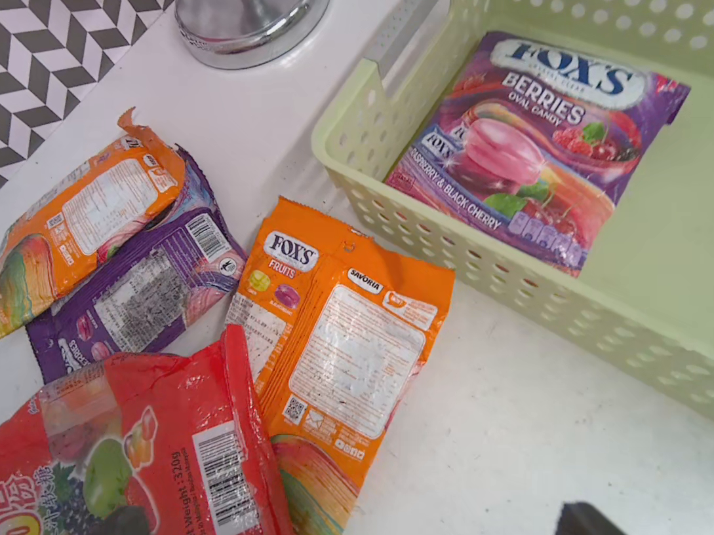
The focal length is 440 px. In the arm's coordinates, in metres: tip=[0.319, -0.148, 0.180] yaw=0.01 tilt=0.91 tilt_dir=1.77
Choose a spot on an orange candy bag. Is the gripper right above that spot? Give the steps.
Orange candy bag: at (77, 226)
Spot straight below the gripper: (402, 491)
Error right in the picture ≈ -0.206 m
Error up in the picture ≈ 0.156 m
Picture right, in the arm's axes = (cos(yaw), sin(yaw)) = (cos(0.01), sin(0.01)) = (1.000, 0.010)
Picture up, in the arm's axes = (-sin(yaw), cos(yaw)) = (-0.010, 1.000)
Move = error right × picture right + error up × picture up = -0.206 × (1.000, 0.010) + 0.156 × (-0.010, 1.000) = (-0.208, 0.154) m
New position = tip + move = (0.319, -0.148) + (-0.208, 0.154) = (0.111, 0.006) m
Distance to move = √((-0.208)² + 0.154²) = 0.259 m
Lined up (within 0.02 m)? 0.259 ≥ 0.02, so no
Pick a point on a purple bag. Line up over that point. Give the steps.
Purple bag: at (172, 272)
Spot straight below the gripper: (402, 491)
Error right in the picture ≈ -0.144 m
Error up in the picture ≈ 0.126 m
Picture right, in the arm's axes = (cos(yaw), sin(yaw)) = (cos(0.01), sin(0.01)) = (1.000, 0.010)
Picture up, in the arm's axes = (-sin(yaw), cos(yaw)) = (-0.010, 1.000)
Move = error right × picture right + error up × picture up = -0.144 × (1.000, 0.010) + 0.126 × (-0.010, 1.000) = (-0.145, 0.125) m
New position = tip + move = (0.319, -0.148) + (-0.145, 0.125) = (0.174, -0.023) m
Distance to move = √((-0.145)² + 0.125²) = 0.191 m
Lined up to begin with (within 0.02 m)? 0.191 ≥ 0.02, so no
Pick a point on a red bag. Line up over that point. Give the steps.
Red bag: at (142, 433)
Spot straight below the gripper: (402, 491)
Error right in the picture ≈ -0.130 m
Error up in the picture ≈ 0.027 m
Picture right, in the arm's axes = (cos(yaw), sin(yaw)) = (cos(0.01), sin(0.01)) = (1.000, 0.010)
Picture up, in the arm's axes = (-sin(yaw), cos(yaw)) = (-0.010, 1.000)
Move = error right × picture right + error up × picture up = -0.130 × (1.000, 0.010) + 0.027 × (-0.010, 1.000) = (-0.130, 0.026) m
New position = tip + move = (0.319, -0.148) + (-0.130, 0.026) = (0.189, -0.122) m
Distance to move = √((-0.130)² + 0.026²) = 0.133 m
Lined up to begin with (within 0.02 m)? 0.133 ≥ 0.02, so no
